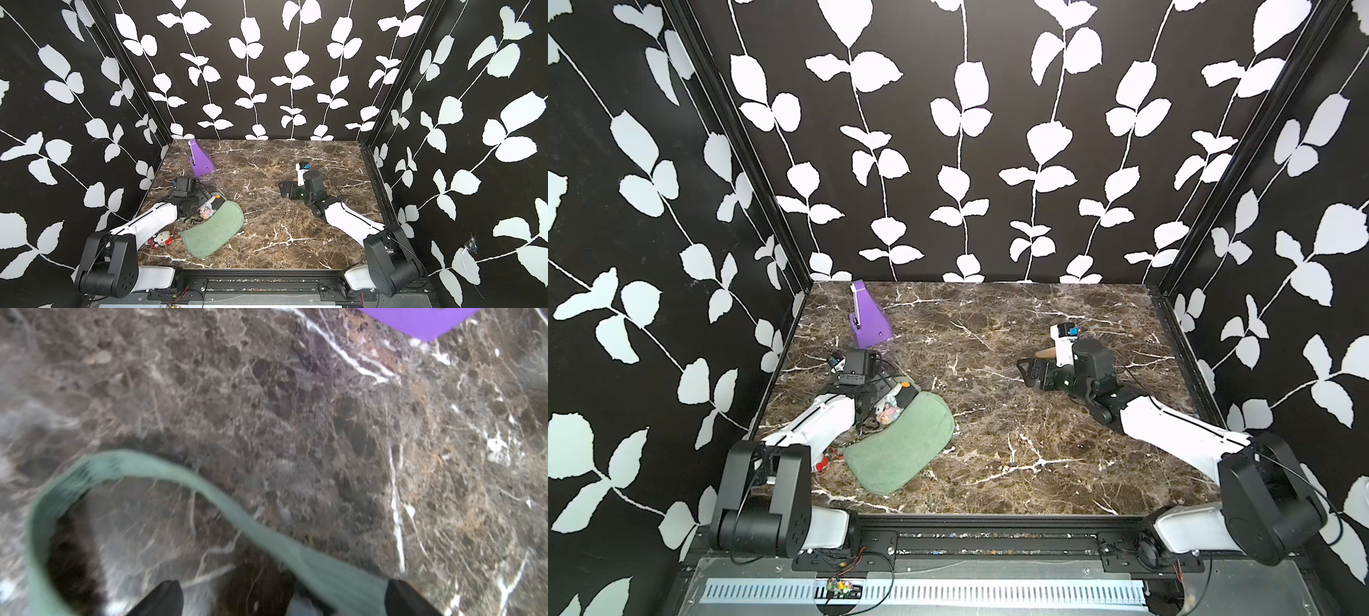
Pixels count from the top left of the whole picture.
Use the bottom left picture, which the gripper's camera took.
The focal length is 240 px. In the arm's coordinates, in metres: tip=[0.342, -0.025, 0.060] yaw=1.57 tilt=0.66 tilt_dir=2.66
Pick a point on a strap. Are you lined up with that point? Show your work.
Strap: at (171, 472)
Going straight down, the gripper lands at: (258, 558)
Gap right in the image ~ -0.046 m
Gap up in the image ~ 0.046 m
Image right, in the arm's axes = (cos(yaw), sin(yaw)) = (cos(1.57), sin(1.57)) = (0.001, 1.000)
Image up, in the arm's axes = (-sin(yaw), cos(yaw)) = (-1.000, 0.001)
Move = gap right * image right + gap up * image up = -0.046 * (0.001, 1.000) + 0.046 * (-1.000, 0.001) = (-0.046, -0.046) m
Goal = tip + move = (0.342, -0.025) + (-0.046, -0.046) = (0.296, -0.071) m
Length of the move = sqrt((-0.046)**2 + (-0.046)**2) = 0.065 m
Lined up (within 0.02 m)? 0.065 >= 0.02, so no
